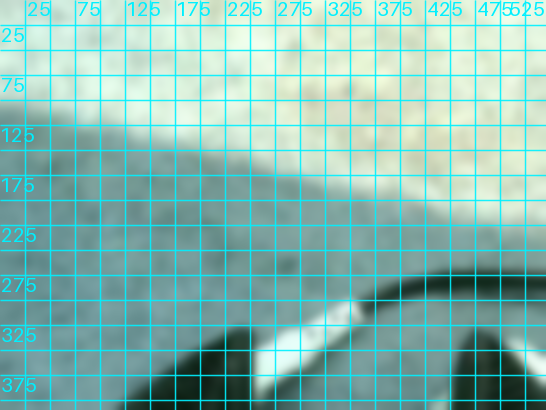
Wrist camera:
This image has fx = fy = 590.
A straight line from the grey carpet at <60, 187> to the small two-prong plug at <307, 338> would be 0.087 meters long.
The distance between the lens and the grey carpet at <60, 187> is 0.181 meters.
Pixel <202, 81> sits 0.170 meters from the camera.
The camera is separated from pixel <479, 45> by 0.153 meters.
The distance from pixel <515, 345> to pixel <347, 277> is 0.046 meters.
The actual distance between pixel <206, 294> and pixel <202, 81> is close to 0.060 meters.
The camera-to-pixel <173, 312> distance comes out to 0.172 meters.
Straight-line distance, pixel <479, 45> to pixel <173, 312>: 0.111 meters.
